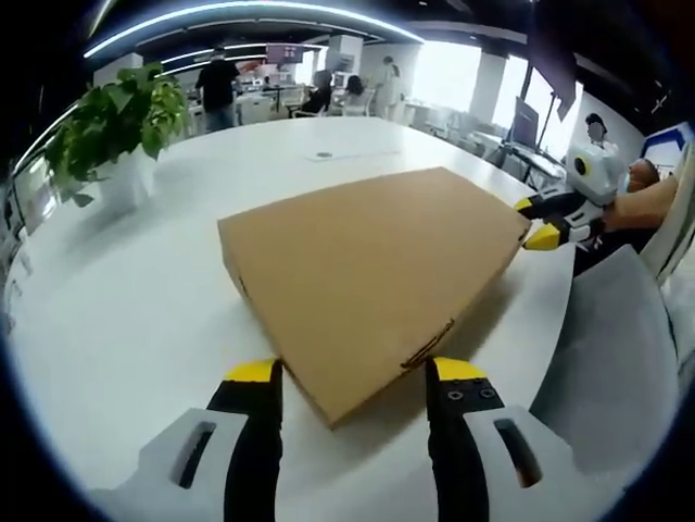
Distance between the closed brown cardboard shoe box located at (369, 266) and the point at (355, 447) please
(in centimetres) Roughly is fine. Digits only.
13
For this image, determine the depth of the point at (471, 94). (in centimetres) Roughly is fine. Digits only.
345
What's the camera's distance to the point at (529, 294), in centimetres? Roughly is fine. Digits only.
26
